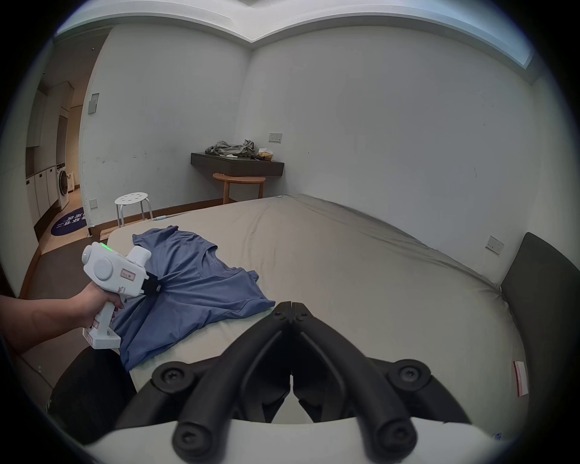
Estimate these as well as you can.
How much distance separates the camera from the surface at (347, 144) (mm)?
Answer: 1213
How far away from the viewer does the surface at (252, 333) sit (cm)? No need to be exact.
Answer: 7
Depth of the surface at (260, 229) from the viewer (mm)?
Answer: 777
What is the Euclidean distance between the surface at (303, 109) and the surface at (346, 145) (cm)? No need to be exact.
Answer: 57
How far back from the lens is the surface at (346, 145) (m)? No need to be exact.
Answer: 1.22
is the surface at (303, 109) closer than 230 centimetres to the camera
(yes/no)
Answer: yes
